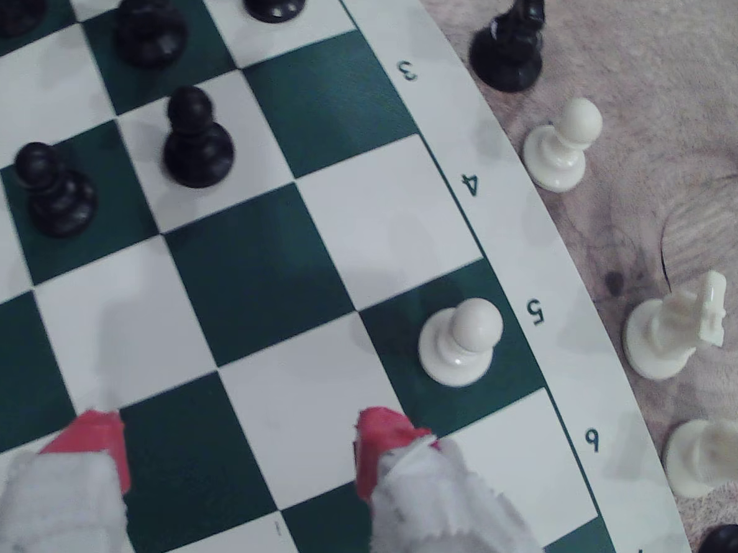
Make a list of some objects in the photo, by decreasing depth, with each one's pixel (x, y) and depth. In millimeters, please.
- white chess pawn: [554, 157], 193 mm
- black chess pawn: [199, 152], 190 mm
- black chess pawn: [62, 202], 188 mm
- white chess pawn: [660, 336], 177 mm
- white chess pawn: [456, 344], 171 mm

